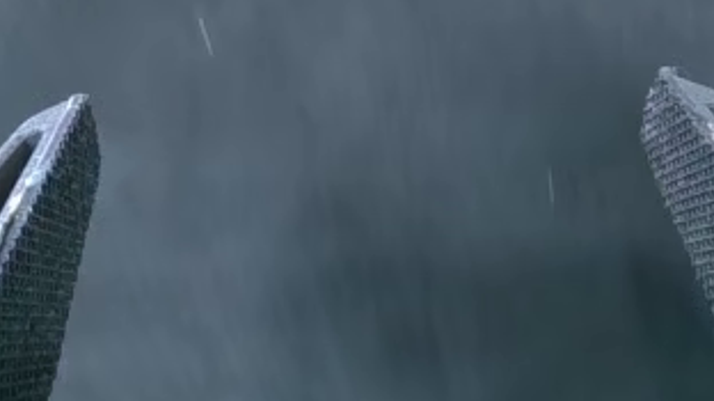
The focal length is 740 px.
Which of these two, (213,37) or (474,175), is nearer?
(474,175)

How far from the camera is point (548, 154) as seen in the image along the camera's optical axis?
22.9 cm

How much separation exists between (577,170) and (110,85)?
0.515 ft

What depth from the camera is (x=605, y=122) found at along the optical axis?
0.761 feet

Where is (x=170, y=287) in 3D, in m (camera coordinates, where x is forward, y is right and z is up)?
(0.227, -0.057, -0.026)

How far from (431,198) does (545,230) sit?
0.04m

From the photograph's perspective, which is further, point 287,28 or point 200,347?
point 287,28

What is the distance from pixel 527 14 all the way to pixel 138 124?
0.14m

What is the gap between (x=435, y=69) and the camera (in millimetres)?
242

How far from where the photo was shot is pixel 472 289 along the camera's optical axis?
219 millimetres

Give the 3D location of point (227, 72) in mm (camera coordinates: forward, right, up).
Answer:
(248, -44, 44)

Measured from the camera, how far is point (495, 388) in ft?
0.69

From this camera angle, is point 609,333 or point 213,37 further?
point 213,37

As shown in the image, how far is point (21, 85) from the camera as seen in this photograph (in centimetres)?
25.5

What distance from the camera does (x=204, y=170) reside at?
0.782 feet

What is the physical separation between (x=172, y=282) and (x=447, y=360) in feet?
0.28

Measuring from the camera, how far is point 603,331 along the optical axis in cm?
21.2

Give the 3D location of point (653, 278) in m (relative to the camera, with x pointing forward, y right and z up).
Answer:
(0.216, 0.083, -0.021)

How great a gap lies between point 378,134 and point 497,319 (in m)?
0.07

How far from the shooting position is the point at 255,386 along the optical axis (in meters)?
0.21

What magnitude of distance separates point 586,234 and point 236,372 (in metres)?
0.11
